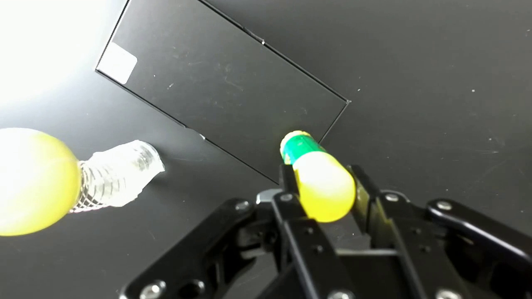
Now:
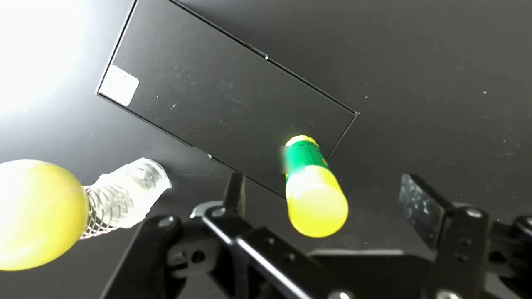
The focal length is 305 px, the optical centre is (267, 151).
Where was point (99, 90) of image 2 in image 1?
[97, 67]
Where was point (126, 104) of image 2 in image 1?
[123, 81]
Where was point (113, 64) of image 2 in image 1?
[112, 42]
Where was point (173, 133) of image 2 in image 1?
[168, 113]
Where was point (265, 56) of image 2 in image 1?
[262, 41]
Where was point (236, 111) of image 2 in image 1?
[231, 93]
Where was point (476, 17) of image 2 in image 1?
[468, 16]
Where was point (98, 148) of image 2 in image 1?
[93, 128]
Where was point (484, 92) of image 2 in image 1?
[473, 90]
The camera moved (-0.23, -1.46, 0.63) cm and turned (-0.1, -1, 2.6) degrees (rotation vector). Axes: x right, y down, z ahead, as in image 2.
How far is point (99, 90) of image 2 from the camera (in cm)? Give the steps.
Match in image 1: (97, 67)
Lens distortion: small
With the camera's turn undone = (97, 67) rotated by (0.1, 1, -2.6) degrees = (100, 75)
Shift in y = 75 - 90 = -15 px
Pixels from centre = 75 - 151 = -76 px
Depth = (focal length * move down - pixels from centre * move ahead) / shift = (305 * (-1.46) - (-76) * 0.63) / (-15) = (-445.3 - (-47.88)) / (-15) = -397.42 / (-15) = 26.5 cm
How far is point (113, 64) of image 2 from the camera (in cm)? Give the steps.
Match in image 1: (112, 42)
Lens distortion: small
With the camera's turn undone = (112, 42) rotated by (0.1, 1, -2.6) degrees = (114, 49)
Shift in y = 49 - 64 = -15 px
Pixels from centre = 49 - 151 = -102 px
Depth = (focal length * move down - pixels from centre * move ahead) / shift = (305 * (-1.46) - (-102) * 0.63) / (-15) = (-445.3 - (-64.26)) / (-15) = -381.04 / (-15) = 25.4 cm
